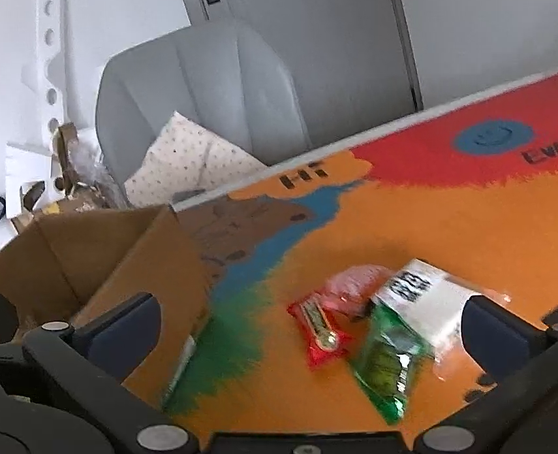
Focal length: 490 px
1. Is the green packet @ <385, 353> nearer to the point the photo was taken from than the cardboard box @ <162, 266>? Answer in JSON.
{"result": true}
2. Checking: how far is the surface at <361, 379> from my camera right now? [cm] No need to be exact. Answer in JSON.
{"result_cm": 27}
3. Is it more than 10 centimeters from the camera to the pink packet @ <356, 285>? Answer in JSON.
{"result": true}
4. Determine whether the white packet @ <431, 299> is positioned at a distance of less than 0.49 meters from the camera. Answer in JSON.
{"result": true}
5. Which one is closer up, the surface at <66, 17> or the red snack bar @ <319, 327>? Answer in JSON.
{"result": "red snack bar @ <319, 327>"}
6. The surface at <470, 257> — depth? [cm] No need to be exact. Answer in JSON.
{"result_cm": 35}
